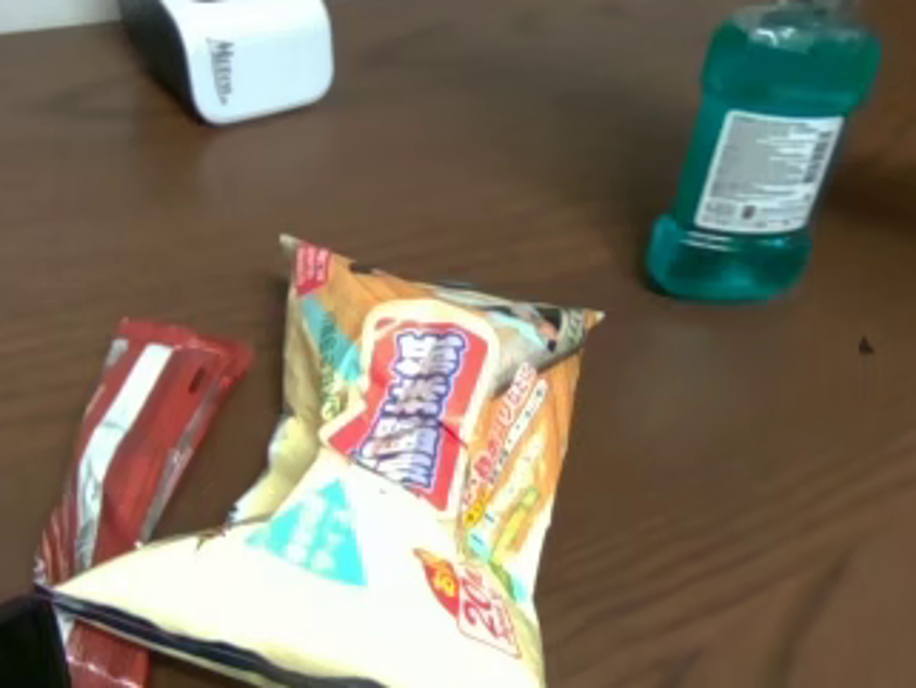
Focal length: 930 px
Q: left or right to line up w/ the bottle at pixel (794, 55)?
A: Should be right.
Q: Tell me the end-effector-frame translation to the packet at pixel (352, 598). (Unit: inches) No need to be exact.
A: Move 1 in to the left, 4 in down and 5 in forward.
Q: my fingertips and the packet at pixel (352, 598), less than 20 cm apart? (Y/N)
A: Y.
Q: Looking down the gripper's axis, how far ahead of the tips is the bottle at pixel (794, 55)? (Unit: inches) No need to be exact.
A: About 12 in, forward only.
